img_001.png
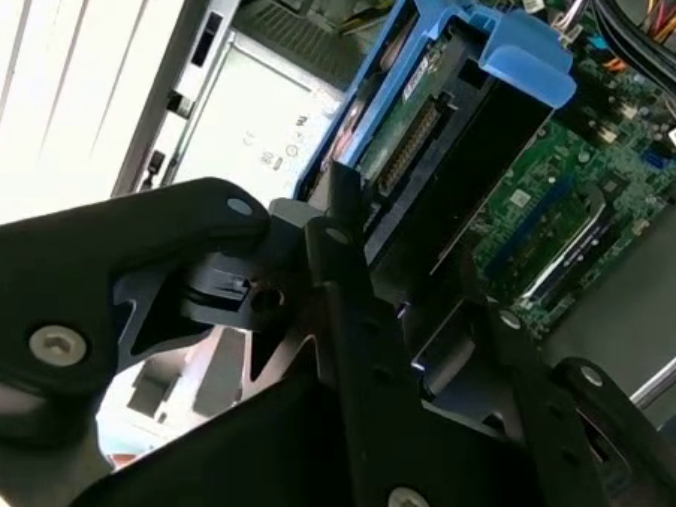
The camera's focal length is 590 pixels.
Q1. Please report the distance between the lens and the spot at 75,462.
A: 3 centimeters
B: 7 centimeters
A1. B

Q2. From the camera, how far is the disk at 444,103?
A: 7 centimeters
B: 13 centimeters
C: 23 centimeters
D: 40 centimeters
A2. B

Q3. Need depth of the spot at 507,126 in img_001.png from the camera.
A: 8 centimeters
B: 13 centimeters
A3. B

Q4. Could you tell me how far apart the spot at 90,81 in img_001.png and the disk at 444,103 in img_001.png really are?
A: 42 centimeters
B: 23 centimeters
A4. A

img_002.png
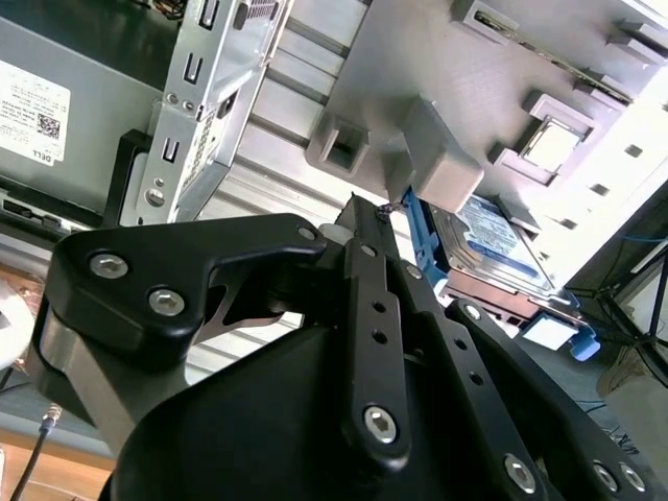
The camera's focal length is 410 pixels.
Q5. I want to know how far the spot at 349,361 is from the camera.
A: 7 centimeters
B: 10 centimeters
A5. A

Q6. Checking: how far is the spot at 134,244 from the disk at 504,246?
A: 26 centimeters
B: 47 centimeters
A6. A

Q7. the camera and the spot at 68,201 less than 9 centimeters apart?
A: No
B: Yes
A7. A

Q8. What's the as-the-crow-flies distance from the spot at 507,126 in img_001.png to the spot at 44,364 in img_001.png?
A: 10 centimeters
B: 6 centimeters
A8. A

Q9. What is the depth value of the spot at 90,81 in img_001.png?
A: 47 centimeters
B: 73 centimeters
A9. A

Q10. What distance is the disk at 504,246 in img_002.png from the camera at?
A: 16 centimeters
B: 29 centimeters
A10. B

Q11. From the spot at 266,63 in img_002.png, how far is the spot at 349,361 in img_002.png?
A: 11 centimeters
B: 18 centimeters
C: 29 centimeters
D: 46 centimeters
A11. C

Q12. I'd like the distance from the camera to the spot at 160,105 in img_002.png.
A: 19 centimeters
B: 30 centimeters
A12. A

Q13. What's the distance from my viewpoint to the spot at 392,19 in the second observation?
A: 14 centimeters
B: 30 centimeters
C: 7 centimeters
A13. B

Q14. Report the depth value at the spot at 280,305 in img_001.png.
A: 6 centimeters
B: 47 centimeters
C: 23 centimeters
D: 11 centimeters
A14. D

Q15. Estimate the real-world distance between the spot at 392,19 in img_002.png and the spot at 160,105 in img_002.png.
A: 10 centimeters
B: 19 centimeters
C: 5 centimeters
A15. B

